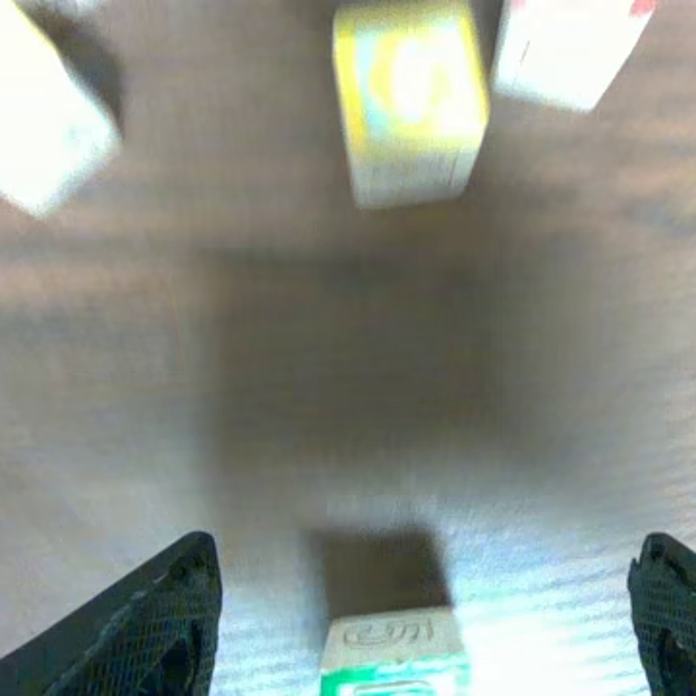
Based on the wrist camera, what up or down move of the end effector aligns it with the yellow cube located at x=410, y=80? A rough figure will do. Write numbers in words.

Up six centimetres

How far from the camera would you say the yellow cube located at x=410, y=80 is? A rough figure will do. Write numbers in words.

Thirteen centimetres

